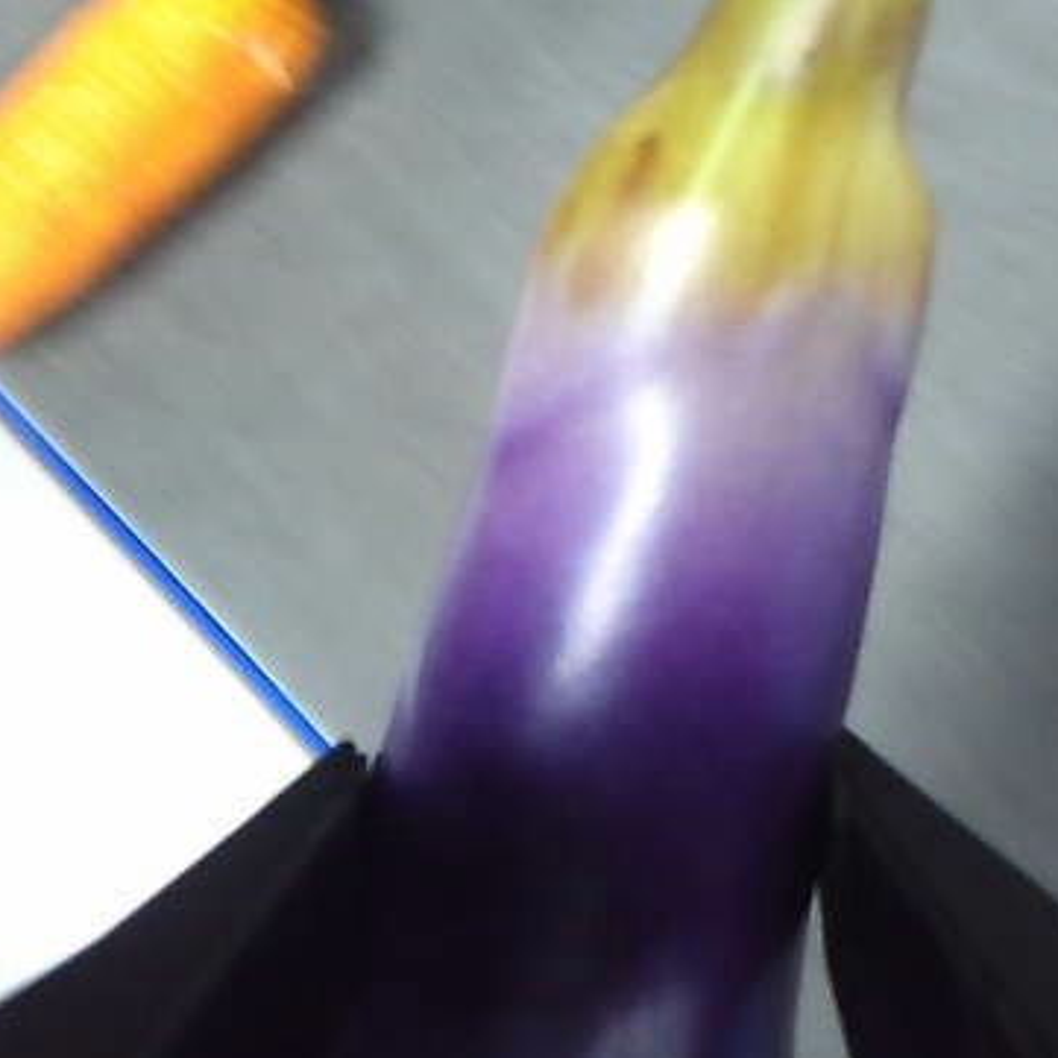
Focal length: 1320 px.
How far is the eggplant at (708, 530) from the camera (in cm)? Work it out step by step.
Physical size ≈ 3.2 cm
Edge pixels: (479, 492), (875, 558)
Apparent size = √((875 − 479)² + (558 − 492)²) = 401 px
Distance from the camera = focal length × physical size / apparent size = 1320 × 3.2 / 401 = 10.5 cm
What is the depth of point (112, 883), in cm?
33.5
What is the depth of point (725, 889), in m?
0.098
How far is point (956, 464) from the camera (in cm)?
33.9
